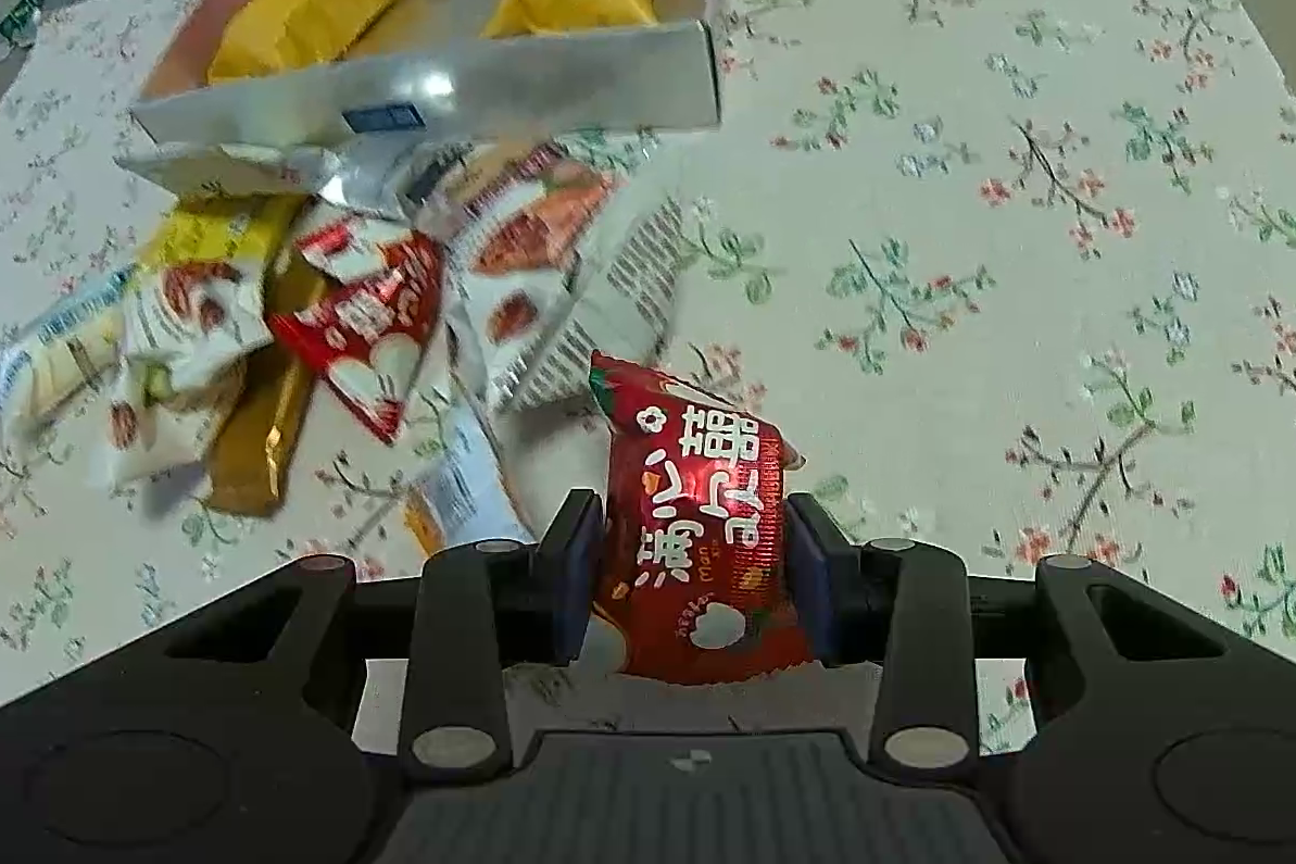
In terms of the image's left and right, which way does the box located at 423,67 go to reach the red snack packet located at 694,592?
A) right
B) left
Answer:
A
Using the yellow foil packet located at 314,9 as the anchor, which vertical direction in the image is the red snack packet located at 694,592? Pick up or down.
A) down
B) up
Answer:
A
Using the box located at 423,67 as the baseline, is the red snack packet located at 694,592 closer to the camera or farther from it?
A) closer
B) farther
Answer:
A
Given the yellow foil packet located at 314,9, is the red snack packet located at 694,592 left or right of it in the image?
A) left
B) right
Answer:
B
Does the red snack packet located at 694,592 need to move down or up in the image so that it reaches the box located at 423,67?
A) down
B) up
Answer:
B
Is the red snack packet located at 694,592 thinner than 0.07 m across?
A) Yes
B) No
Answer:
A
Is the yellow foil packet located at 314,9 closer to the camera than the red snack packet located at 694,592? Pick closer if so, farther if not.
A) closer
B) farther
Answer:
B
